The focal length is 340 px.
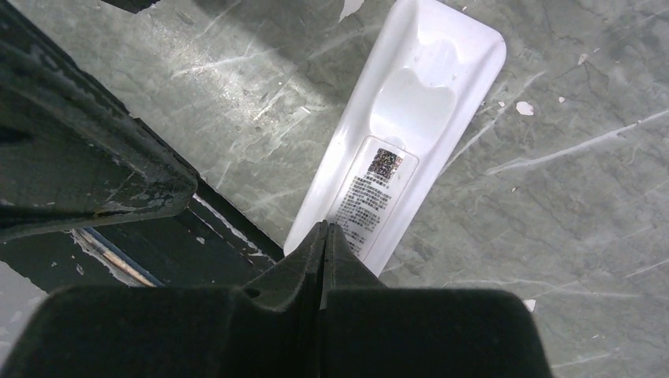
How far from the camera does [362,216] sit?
0.485 ft

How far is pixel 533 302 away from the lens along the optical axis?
183 mm

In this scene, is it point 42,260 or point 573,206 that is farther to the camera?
point 42,260

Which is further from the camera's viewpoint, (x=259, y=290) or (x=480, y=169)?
(x=480, y=169)

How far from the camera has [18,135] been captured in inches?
1.84

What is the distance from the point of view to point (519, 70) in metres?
0.145

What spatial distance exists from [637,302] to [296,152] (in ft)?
0.637

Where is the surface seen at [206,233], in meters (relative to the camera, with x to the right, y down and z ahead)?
(-0.072, 0.025, 0.184)

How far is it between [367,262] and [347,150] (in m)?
0.053

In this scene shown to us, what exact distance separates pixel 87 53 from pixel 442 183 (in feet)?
0.585

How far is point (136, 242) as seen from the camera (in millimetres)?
189

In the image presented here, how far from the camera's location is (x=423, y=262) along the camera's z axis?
0.180 m

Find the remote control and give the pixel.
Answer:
(402, 134)

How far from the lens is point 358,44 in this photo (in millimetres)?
147

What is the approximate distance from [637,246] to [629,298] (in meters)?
0.031

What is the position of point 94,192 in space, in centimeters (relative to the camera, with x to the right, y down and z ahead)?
(-4.4, 0.1, 6.1)

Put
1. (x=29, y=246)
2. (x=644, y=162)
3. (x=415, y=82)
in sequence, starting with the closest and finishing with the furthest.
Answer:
(x=415, y=82) < (x=644, y=162) < (x=29, y=246)

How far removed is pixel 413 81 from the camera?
13.2cm
